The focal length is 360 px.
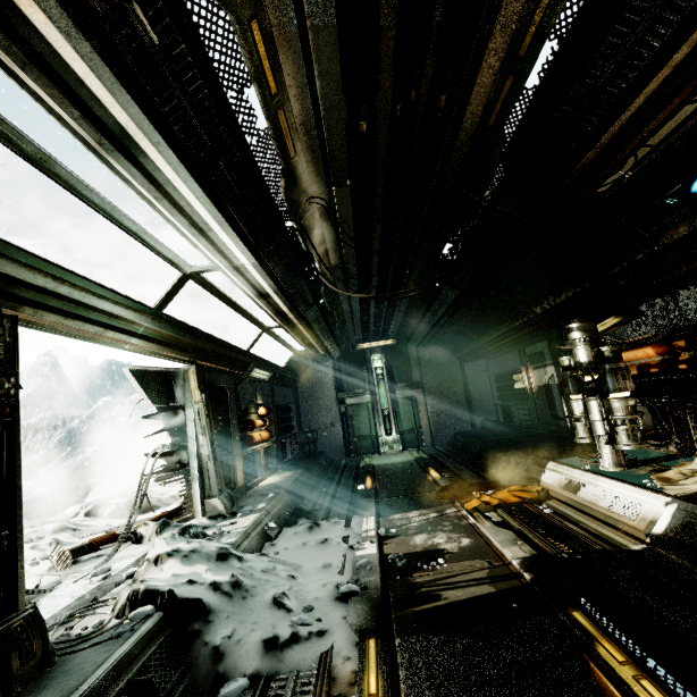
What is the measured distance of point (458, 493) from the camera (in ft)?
22.8

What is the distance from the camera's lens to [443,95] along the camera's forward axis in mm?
3434

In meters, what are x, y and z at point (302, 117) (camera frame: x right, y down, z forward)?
(-0.43, -2.16, 3.42)

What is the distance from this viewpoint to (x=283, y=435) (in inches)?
522

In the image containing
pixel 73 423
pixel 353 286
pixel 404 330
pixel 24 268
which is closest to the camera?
pixel 24 268

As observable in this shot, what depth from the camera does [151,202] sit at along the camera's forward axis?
332 cm

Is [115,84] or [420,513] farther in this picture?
[420,513]

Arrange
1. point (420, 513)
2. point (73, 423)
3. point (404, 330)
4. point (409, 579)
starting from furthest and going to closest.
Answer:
point (73, 423), point (404, 330), point (420, 513), point (409, 579)

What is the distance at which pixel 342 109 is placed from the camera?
370cm

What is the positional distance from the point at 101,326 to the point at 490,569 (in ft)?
16.9

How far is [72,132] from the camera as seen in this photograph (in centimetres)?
247

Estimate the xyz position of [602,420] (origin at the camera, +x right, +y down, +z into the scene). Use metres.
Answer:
(4.03, 1.14, 5.69)

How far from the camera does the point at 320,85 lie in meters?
3.40

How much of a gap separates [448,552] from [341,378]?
10883 millimetres

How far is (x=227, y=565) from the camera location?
4.05 meters

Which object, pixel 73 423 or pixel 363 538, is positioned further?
pixel 73 423

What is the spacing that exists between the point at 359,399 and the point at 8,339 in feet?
41.6

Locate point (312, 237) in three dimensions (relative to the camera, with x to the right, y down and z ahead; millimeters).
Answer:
(-534, -1665, 5494)

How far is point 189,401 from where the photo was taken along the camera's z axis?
21.1ft

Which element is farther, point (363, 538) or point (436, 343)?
point (436, 343)

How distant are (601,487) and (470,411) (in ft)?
31.6

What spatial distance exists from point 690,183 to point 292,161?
468 centimetres

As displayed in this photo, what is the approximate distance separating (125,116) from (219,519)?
575 cm
